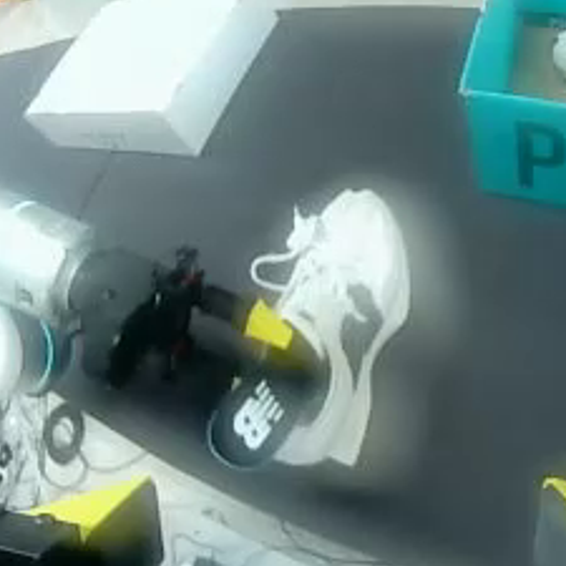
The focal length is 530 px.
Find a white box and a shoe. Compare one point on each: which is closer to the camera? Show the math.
White box: at (147, 81), depth ≈ 67.8 cm
Shoe: at (348, 290), depth ≈ 48.6 cm
Compare the depths: 48.6 < 67.8
Closer: shoe
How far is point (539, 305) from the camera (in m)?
0.504
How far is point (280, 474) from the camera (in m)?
0.518
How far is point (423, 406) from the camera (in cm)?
50.3
